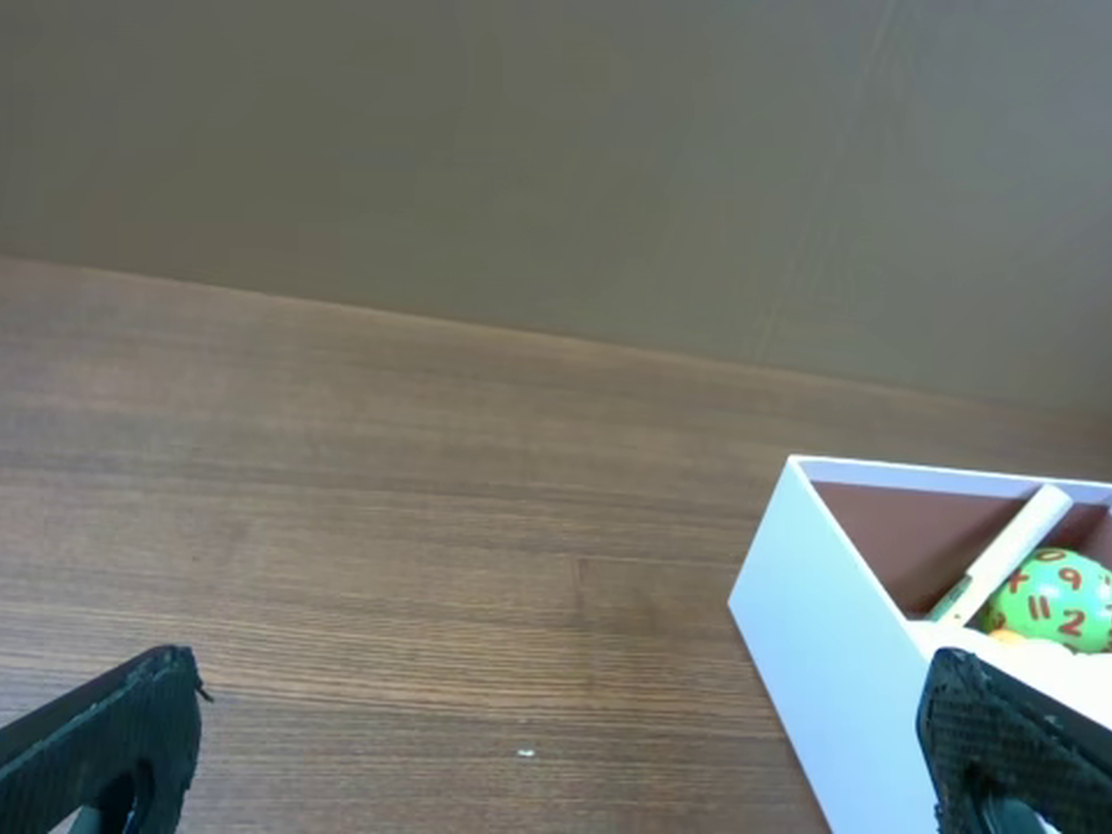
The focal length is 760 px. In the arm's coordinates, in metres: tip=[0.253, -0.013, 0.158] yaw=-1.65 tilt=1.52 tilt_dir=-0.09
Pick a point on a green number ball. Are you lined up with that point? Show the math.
Green number ball: at (1059, 603)
Spot straight below the gripper: below the picture
Gap right in the picture ≈ 0.257 m
Gap up in the picture ≈ 0.193 m
Picture right, in the arm's axes = (cos(yaw), sin(yaw)) = (cos(-1.65), sin(-1.65)) = (-0.079, -0.997)
Picture up, in the arm's axes = (-sin(yaw), cos(yaw)) = (0.997, -0.079)
Move = gap right · picture right + gap up · picture up = 0.257 · (-0.079, -0.997) + 0.193 · (0.997, -0.079) = (0.172, -0.271) m
Target = tip + move = (0.253, -0.013) + (0.172, -0.271) = (0.425, -0.284) m
Distance to move = √(0.172² + (-0.271)²) = 0.321 m
Lined up (within 0.02 m)? 0.321 ≥ 0.02, so no
